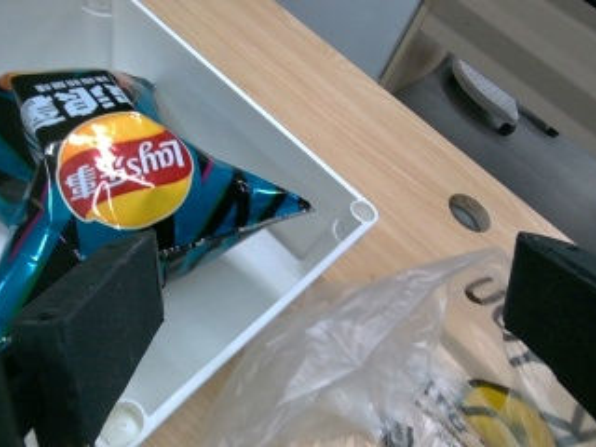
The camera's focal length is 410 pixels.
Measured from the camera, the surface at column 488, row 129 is 177cm away.
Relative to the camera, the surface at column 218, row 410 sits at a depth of 18cm.
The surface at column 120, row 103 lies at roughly 19cm from the camera.
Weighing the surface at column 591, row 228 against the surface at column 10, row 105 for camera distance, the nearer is the surface at column 10, row 105.
